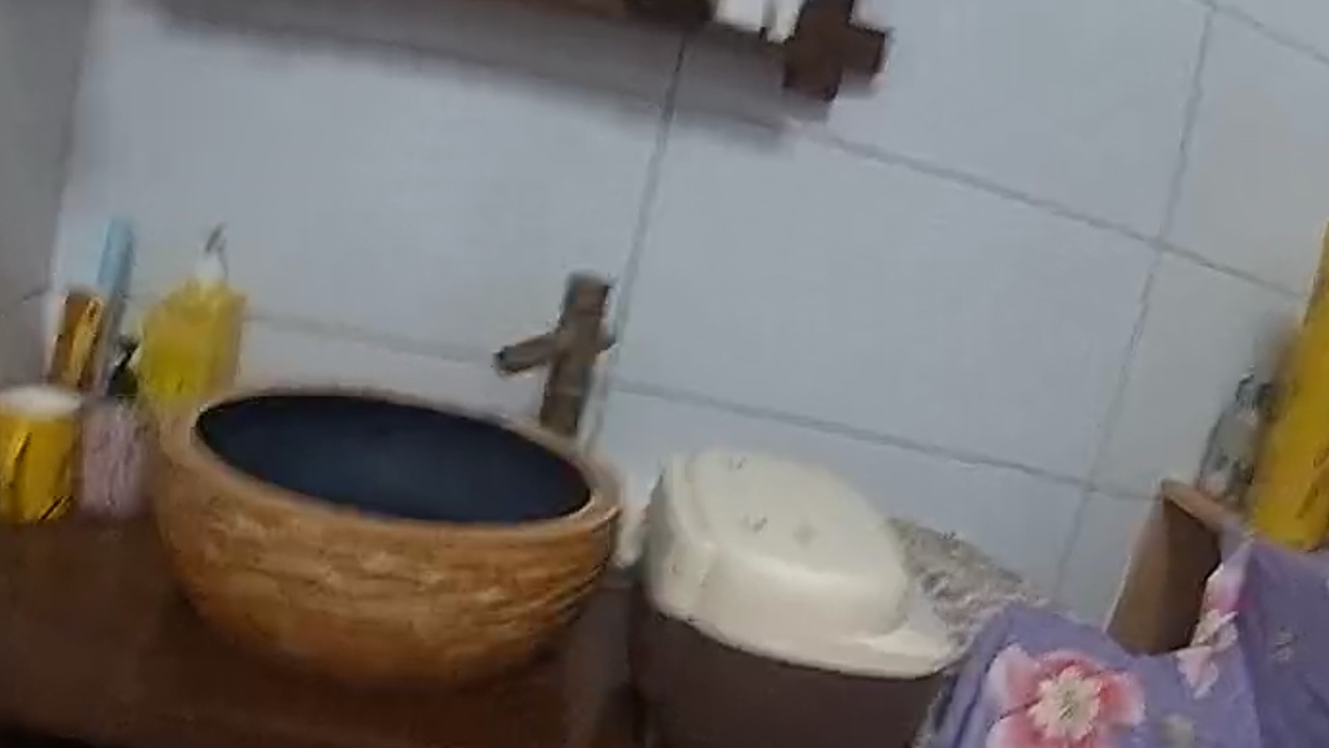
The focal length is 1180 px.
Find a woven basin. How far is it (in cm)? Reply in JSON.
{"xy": [349, 533], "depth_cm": 78.9}
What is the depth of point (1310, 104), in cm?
114.6
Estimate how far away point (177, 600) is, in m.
0.942
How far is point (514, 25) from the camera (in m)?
1.085
